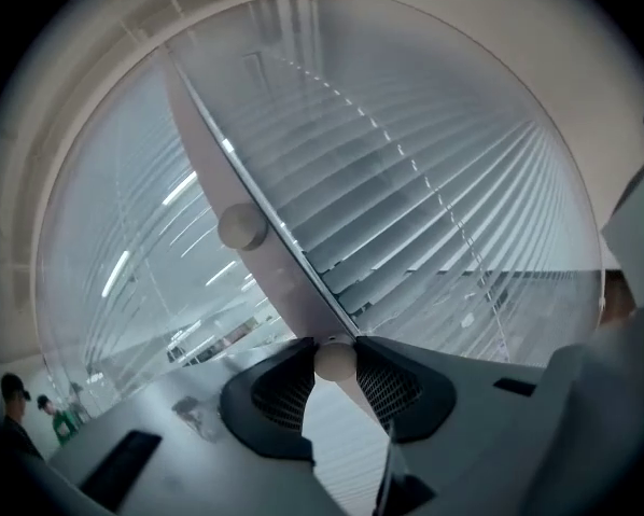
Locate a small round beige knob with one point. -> 334,361
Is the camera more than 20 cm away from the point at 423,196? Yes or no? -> no
